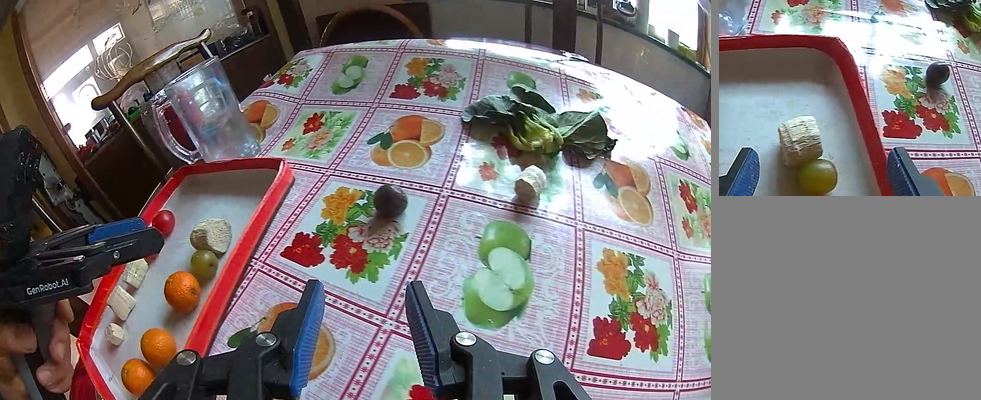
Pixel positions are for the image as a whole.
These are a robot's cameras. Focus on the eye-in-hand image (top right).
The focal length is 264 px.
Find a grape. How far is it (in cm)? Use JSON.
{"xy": [817, 174], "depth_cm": 16.8}
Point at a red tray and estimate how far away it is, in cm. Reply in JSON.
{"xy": [857, 77], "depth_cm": 22.1}
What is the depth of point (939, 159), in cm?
21.6
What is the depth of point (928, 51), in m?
0.306
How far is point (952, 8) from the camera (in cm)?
35.0
